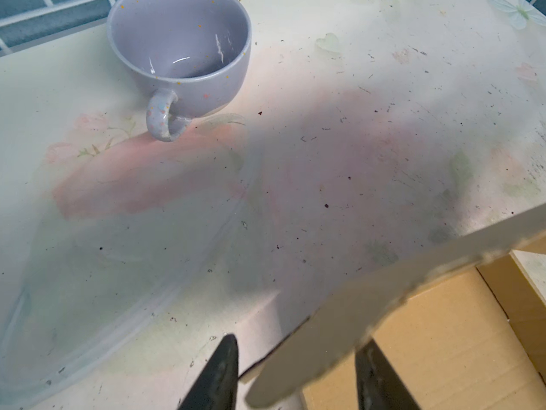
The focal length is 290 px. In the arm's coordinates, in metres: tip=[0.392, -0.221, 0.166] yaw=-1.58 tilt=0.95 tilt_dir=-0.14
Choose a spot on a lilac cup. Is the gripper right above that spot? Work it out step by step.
Lilac cup: at (180, 44)
Spot straight below the gripper: (258, 342)
Gap right in the image ≈ -0.098 m
Gap up in the image ≈ 0.265 m
Image right, in the arm's axes = (cos(yaw), sin(yaw)) = (cos(-1.58), sin(-1.58)) = (-0.009, -1.000)
Image up, in the arm's axes = (-sin(yaw), cos(yaw)) = (1.000, -0.009)
Move = gap right × image right + gap up × image up = -0.098 × (-0.009, -1.000) + 0.265 × (1.000, -0.009) = (0.266, 0.096) m
Goal = tip + move = (0.392, -0.221) + (0.266, 0.096) = (0.658, -0.125) m
Distance to move = √(0.266² + 0.096²) = 0.283 m
Lined up (within 0.02 m)? 0.283 ≥ 0.02, so no
